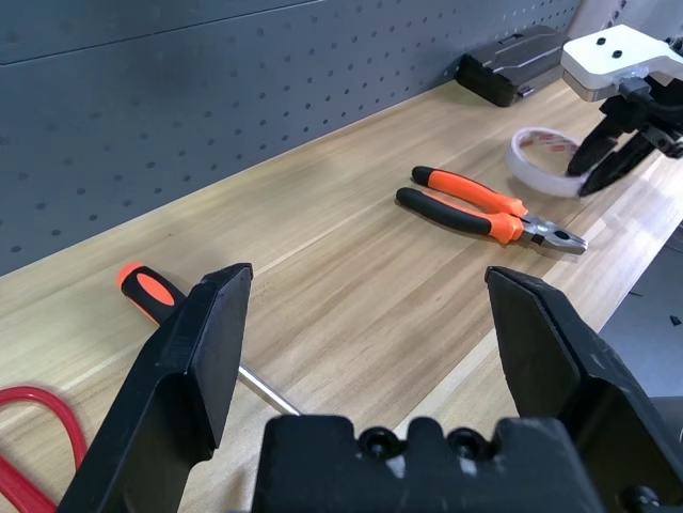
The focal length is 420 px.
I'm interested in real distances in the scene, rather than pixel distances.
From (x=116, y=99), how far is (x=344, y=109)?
214mm

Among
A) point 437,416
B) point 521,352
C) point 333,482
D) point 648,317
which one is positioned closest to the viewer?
point 333,482

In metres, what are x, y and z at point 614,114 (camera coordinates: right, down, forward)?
(0.220, -0.113, 0.335)

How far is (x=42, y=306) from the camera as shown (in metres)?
0.260

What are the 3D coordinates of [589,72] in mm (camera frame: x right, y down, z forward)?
(175, -129, 293)

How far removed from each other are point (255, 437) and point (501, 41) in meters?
0.556

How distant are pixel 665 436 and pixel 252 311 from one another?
236 mm

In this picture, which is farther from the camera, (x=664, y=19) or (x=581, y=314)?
(x=664, y=19)

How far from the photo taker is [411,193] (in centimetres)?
35.1

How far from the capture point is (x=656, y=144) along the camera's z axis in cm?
31.6

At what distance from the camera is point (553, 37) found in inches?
22.58

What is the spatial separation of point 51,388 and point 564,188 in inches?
16.44

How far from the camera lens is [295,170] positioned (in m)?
0.374

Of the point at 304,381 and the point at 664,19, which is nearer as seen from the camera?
the point at 304,381

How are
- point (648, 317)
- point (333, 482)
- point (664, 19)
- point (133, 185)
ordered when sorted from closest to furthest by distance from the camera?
point (333, 482) → point (133, 185) → point (664, 19) → point (648, 317)

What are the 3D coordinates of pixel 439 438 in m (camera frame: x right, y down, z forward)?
(0.014, 0.026, 0.059)

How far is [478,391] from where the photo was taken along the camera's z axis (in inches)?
10.04

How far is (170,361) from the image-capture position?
8.1 centimetres

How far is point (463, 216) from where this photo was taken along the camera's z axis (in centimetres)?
33.9

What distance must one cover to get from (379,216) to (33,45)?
0.796ft

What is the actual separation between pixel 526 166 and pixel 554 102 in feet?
0.650

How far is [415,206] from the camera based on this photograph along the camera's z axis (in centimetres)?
35.1

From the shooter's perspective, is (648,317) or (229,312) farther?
(648,317)
